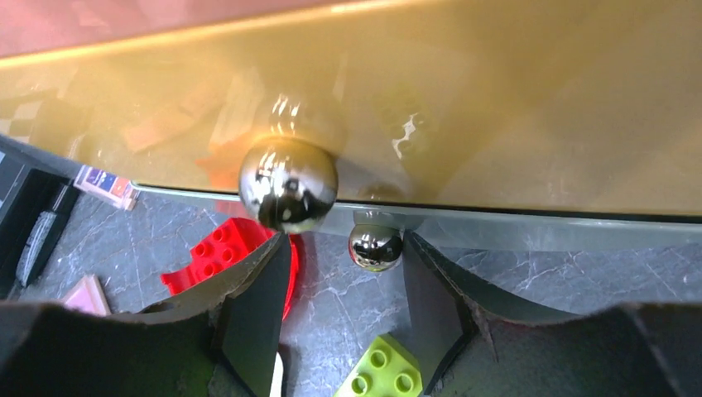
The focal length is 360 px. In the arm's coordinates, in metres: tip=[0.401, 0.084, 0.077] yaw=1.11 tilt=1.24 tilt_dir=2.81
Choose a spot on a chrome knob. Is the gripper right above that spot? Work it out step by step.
Chrome knob: pixel (288, 179)
Where the gripper would land: (345, 239)
Error right in the picture ≈ 0.015 m, ignoring height (the point only appears left of the landing spot because of the viewpoint)
Error up in the picture ≈ -0.004 m
Picture right, in the arm's axes = (cos(yaw), sin(yaw)) = (cos(1.11), sin(1.11)) = (0.445, 0.896)
Picture up, in the arm's axes = (-sin(yaw), cos(yaw)) = (-0.896, 0.445)
Move = error right * picture right + error up * picture up = 0.015 * (0.445, 0.896) + (-0.004) * (-0.896, 0.445) = (0.010, 0.012) m
Goal = tip + move = (0.401, 0.084) + (0.010, 0.012) = (0.411, 0.096) m
Length of the move = sqrt(0.010^2 + 0.012^2) = 0.016 m
Lined up (within 0.02 m)? 0.016 < 0.02, so yes
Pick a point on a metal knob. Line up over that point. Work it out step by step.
Metal knob: pixel (373, 240)
Where the gripper would land: (345, 239)
Error right in the picture ≈ 0.015 m
Error up in the picture ≈ -0.004 m
Picture right, in the arm's axes = (cos(yaw), sin(yaw)) = (cos(1.11), sin(1.11)) = (0.445, 0.896)
Picture up, in the arm's axes = (-sin(yaw), cos(yaw)) = (-0.896, 0.445)
Move = error right * picture right + error up * picture up = 0.015 * (0.445, 0.896) + (-0.004) * (-0.896, 0.445) = (0.010, 0.012) m
Goal = tip + move = (0.401, 0.084) + (0.010, 0.012) = (0.411, 0.096) m
Length of the move = sqrt(0.010^2 + 0.012^2) = 0.016 m
Lined up before moving (within 0.02 m)? 0.016 < 0.02, so yes
